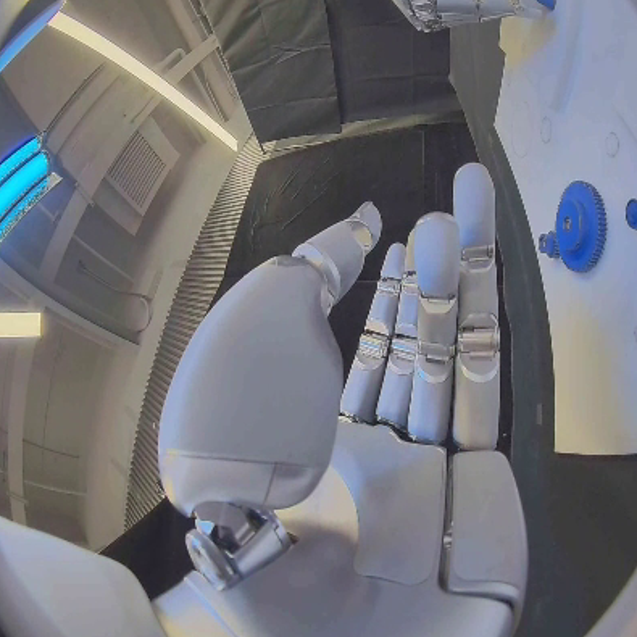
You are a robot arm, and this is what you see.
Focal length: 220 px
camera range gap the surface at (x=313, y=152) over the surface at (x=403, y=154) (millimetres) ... 259
